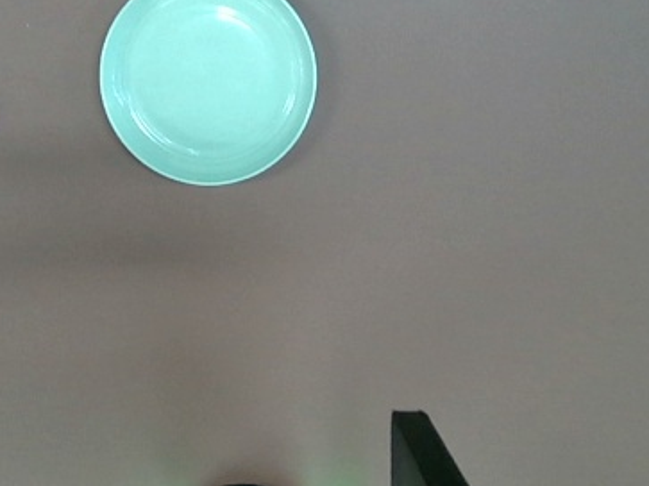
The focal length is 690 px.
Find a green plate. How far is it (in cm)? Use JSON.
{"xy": [206, 54], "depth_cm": 64.7}
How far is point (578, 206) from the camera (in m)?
0.666
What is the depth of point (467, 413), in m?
0.722
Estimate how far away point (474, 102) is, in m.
0.648
